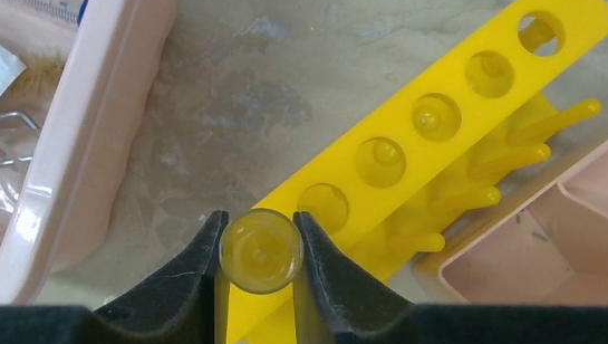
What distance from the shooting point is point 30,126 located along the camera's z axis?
26.8 centimetres

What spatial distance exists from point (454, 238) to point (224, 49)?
0.179m

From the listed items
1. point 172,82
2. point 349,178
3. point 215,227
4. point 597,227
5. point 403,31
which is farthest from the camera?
point 403,31

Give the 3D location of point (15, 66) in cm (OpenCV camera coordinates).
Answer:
(-16.1, -5.9, 25.6)

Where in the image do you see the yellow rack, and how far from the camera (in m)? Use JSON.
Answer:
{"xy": [444, 107], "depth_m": 0.219}

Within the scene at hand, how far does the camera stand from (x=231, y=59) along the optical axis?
0.302 meters

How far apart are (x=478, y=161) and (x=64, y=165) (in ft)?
0.725

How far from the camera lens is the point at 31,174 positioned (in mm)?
139

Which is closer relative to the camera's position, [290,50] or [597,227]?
[597,227]

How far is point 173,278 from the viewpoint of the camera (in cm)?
9.0

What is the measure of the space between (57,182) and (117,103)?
0.079 meters

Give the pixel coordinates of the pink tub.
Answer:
[119, 63]

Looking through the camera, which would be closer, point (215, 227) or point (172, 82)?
point (215, 227)

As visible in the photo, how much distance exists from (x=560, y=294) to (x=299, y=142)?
0.177 metres

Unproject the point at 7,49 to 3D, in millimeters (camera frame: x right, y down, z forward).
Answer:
(-173, -71, 267)

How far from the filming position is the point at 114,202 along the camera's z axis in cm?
28.1

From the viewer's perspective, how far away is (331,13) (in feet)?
1.029

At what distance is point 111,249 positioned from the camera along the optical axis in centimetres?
27.6

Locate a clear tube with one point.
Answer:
(261, 247)

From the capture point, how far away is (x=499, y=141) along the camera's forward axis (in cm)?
28.3
